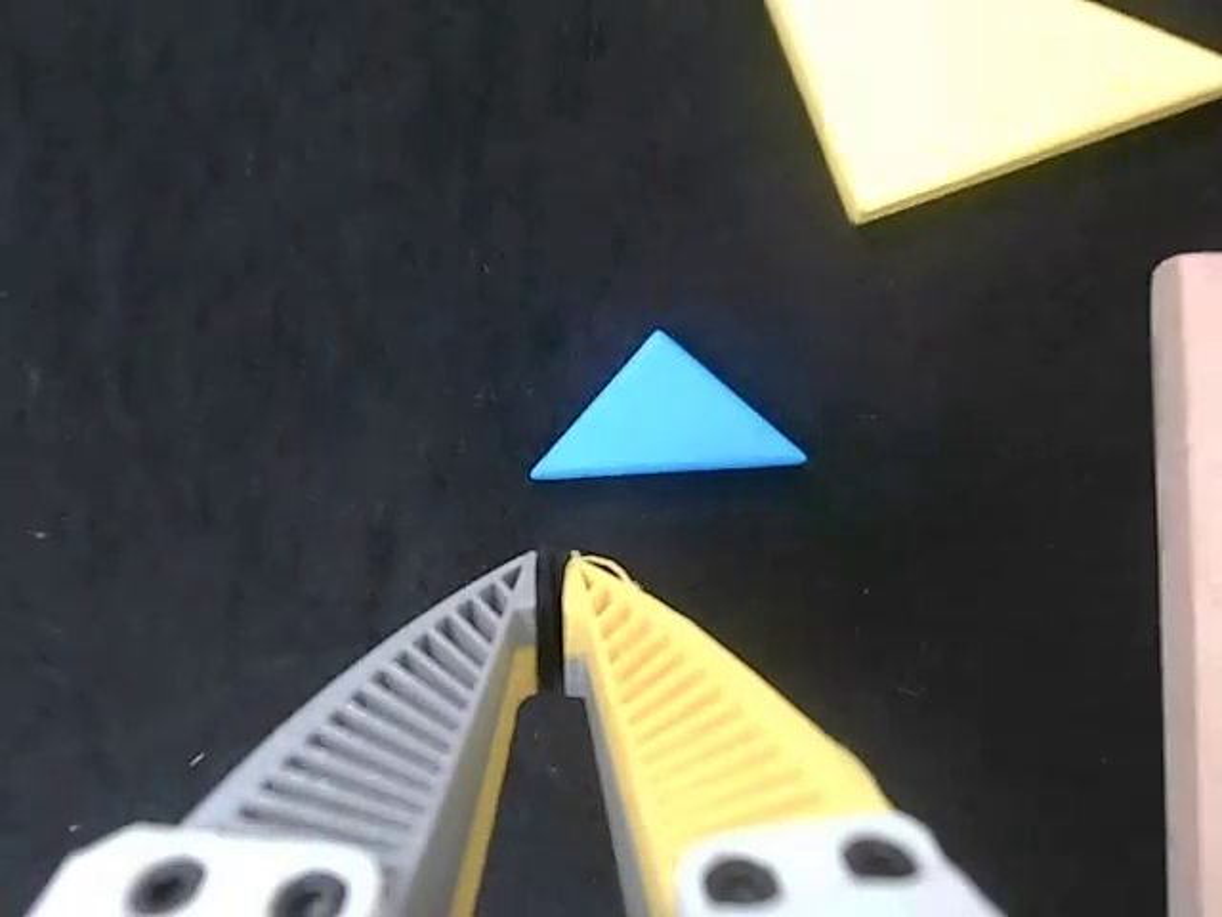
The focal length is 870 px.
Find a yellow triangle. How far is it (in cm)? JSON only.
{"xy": [974, 86], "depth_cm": 15.6}
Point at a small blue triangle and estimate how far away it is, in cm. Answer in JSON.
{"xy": [669, 419], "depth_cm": 15.1}
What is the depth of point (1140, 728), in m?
0.15
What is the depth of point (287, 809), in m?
0.08
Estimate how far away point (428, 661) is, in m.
0.10
